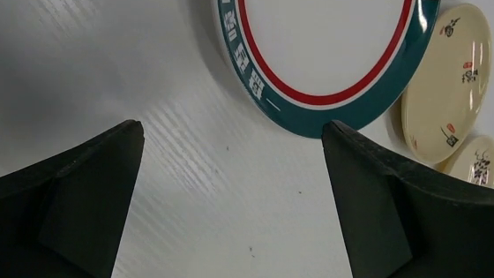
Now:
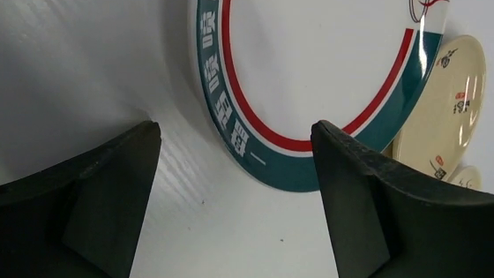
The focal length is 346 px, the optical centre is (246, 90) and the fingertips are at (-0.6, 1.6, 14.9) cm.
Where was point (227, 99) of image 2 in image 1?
[244, 50]
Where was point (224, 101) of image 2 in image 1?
[242, 51]
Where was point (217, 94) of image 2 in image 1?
[235, 45]
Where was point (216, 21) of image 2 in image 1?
out of view
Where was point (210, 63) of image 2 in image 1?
[228, 16]
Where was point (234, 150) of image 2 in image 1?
[252, 93]
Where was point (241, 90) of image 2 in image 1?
[256, 44]
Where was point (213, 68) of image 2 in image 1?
[231, 22]
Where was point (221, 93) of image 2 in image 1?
[239, 44]
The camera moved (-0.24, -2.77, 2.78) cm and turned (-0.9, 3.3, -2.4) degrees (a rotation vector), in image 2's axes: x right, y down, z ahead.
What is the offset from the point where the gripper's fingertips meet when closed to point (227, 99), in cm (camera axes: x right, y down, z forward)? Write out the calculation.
Same point in image 1: (244, 50)
Lens distortion: small
Without the rotation = (244, 50) rotated by (0.9, -3.3, 2.4) degrees = (226, 44)
Shift in y = 44 - 99 = -55 px
Pixels from centre = 44 - 90 = -46 px
Depth = (focal length × move down - pixels from centre × move ahead) / shift = (346 × (-2.77) - (-46) × 2.78) / (-55) = (-958.42 - (-127.88)) / (-55) = -830.54 / (-55) = 15.1 cm
Right of the camera = (x - centre x) × depth / focal length = (227 - 246) × 15.1 / 346 = -0.8 cm
Down from the camera = (y - centre y) × depth / focal length = (99 - 90) × 15.1 / 346 = 0.4 cm
Offset = (right, down, depth) - fingertips = (-0.8, 0.4, 15.1) - (-0.6, 1.6, 14.9) = (-0.2, -1.2, 0.2) cm
Would closing now pinch that exact spot? maybe
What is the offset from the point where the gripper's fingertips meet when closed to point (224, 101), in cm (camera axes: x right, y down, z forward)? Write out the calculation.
Same point in image 1: (242, 51)
Lens distortion: small
Without the rotation = (242, 51) rotated by (0.9, -3.3, 2.4) degrees = (224, 45)
Shift in y = 45 - 101 = -56 px
Pixels from centre = 45 - 90 = -45 px
Depth = (focal length × move down - pixels from centre × move ahead) / shift = (346 × (-2.77) - (-45) × 2.78) / (-56) = (-958.42 - (-125.1)) / (-56) = -833.32 / (-56) = 14.9 cm
Right of the camera = (x - centre x) × depth / focal length = (224 - 246) × 14.9 / 346 = -0.9 cm
Down from the camera = (y - centre y) × depth / focal length = (101 - 90) × 14.9 / 346 = 0.5 cm
Offset = (right, down, depth) - fingertips = (-0.9, 0.5, 14.9) - (-0.6, 1.6, 14.9) = (-0.3, -1.1, 0.0) cm
Would closing now pinch that exact spot? maybe
